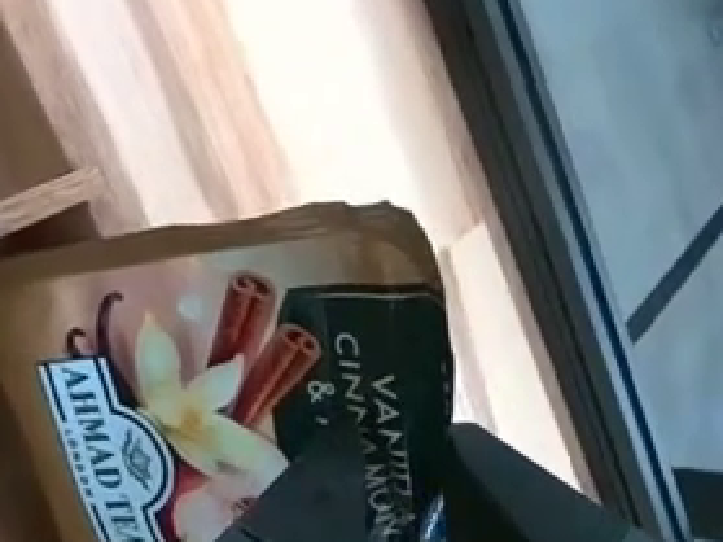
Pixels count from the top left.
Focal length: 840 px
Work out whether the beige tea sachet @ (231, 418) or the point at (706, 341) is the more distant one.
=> the point at (706, 341)
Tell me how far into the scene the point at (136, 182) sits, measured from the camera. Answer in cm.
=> 17.2 cm
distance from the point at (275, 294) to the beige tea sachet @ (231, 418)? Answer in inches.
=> 0.8 in
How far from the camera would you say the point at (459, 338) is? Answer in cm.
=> 24.4 cm
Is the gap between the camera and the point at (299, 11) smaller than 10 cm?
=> no
